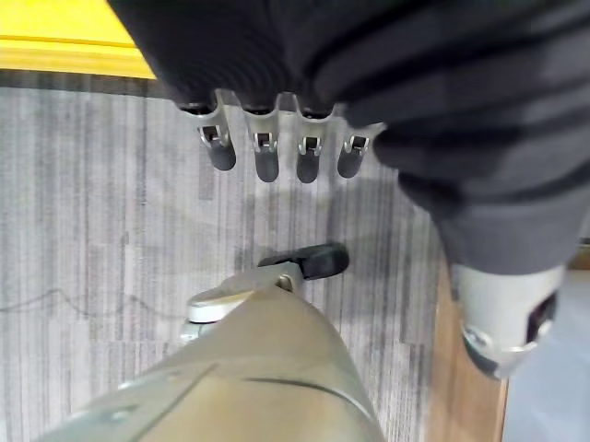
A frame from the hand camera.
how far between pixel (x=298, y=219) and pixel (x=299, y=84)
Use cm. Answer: 51.8
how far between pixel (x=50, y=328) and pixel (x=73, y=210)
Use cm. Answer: 25.6
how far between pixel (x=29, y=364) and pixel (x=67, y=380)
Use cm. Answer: 8.8
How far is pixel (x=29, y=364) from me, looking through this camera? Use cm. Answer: 61.3
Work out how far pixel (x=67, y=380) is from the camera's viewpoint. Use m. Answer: 0.618
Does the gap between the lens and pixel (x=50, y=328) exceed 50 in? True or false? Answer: False
